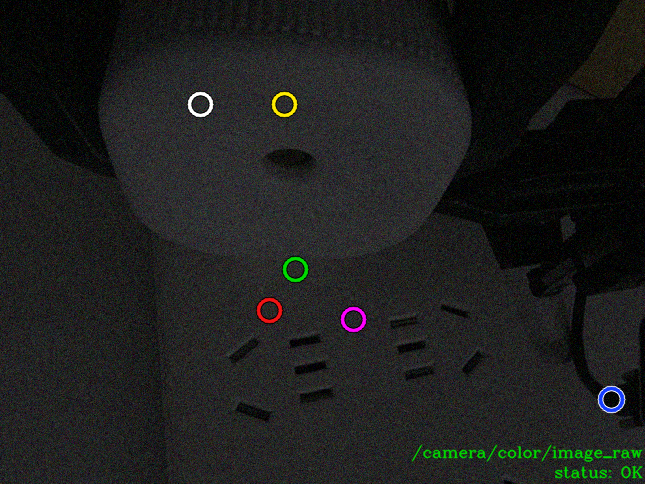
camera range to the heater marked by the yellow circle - 6.5cm
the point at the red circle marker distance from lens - 11.4cm
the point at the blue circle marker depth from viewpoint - 18.6cm
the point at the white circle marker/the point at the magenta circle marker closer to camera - the point at the white circle marker
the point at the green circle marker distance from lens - 11.9cm
